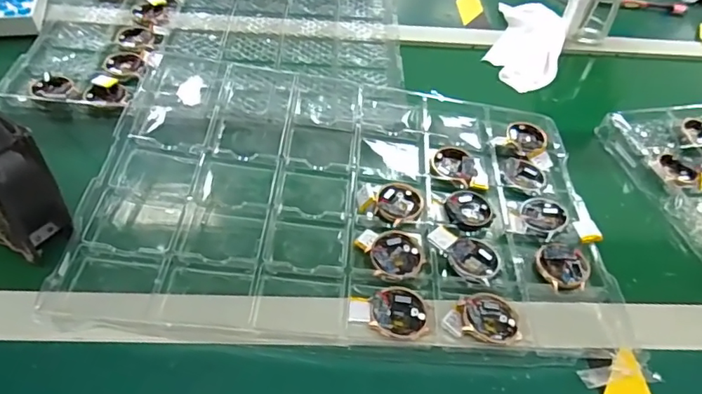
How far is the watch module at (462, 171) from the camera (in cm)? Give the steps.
Edge pixels: (429, 161), (488, 184)
Real size ~ 6.3 cm
Size in the image = sqrt((488 - 429)**2 + (184 - 161)**2) = 63 px
Focal length ~ 520 px
Depth = focal length * real size / size in the image = 520 * 6.3 / 63 = 52.0 cm
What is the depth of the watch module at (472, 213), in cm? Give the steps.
Edge pixels: (444, 210), (492, 210)
Real size ~ 4.5 cm
Size in the image = 492 - 444 = 48 px
Depth = focal length * real size / size in the image = 520 * 4.5 / 48 = 48.8 cm
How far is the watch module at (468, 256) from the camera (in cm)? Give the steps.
Edge pixels: (427, 236), (499, 272)
Real size ~ 6.9 cm
Size in the image = sqrt((499 - 427)**2 + (272 - 236)**2) = 80 px
Depth = focal length * real size / size in the image = 520 * 6.9 / 80 = 44.9 cm
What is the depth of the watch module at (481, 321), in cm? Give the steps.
Edge pixels: (440, 321), (522, 335)
Real size ~ 6.4 cm
Size in the image = sqrt((522 - 440)**2 + (335 - 321)**2) = 83 px
Depth = focal length * real size / size in the image = 520 * 6.4 / 83 = 40.1 cm
